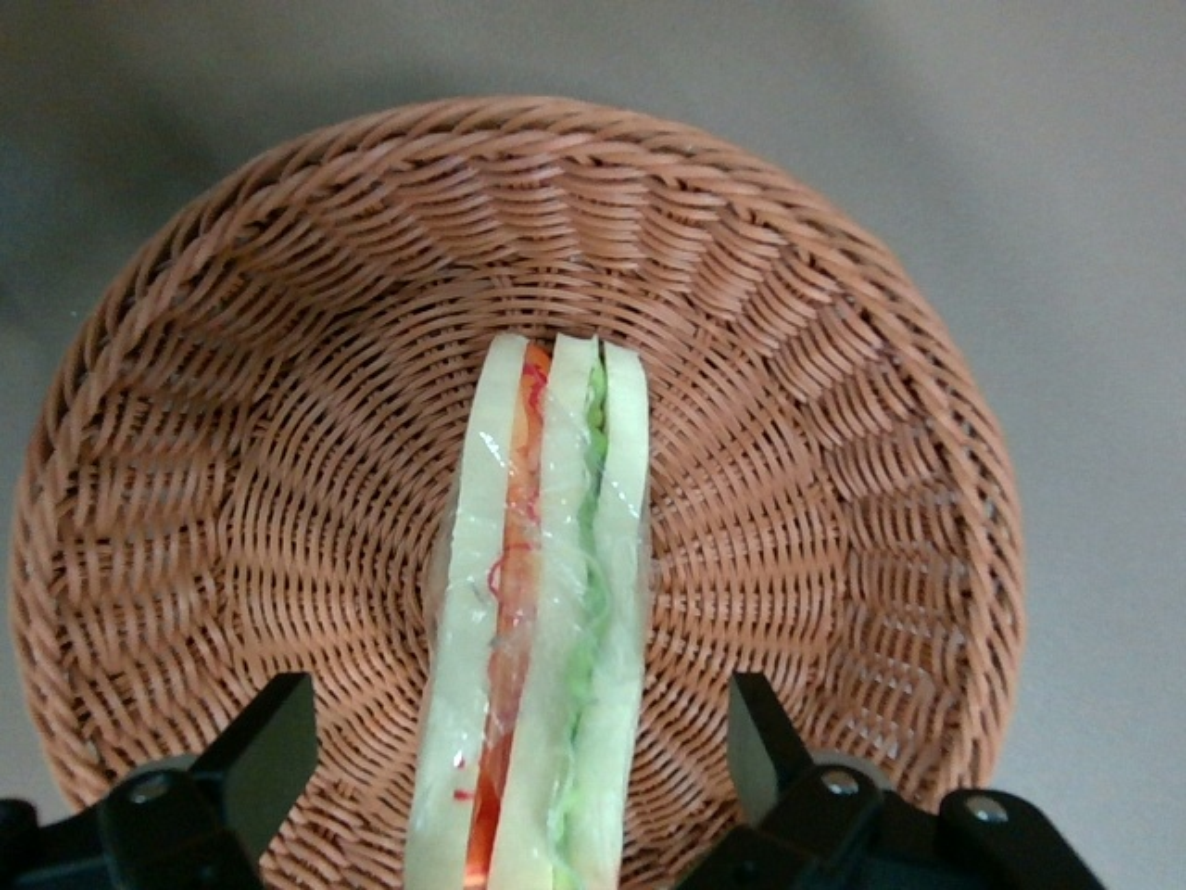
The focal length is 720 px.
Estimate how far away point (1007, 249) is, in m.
0.247
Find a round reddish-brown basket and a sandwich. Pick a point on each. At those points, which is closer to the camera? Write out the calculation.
Round reddish-brown basket: at (245, 445), depth ~ 24.3 cm
Sandwich: at (529, 718), depth ~ 14.7 cm
Comparison: 14.7 < 24.3
Closer: sandwich
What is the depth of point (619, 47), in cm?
23.8
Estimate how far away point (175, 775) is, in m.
0.109
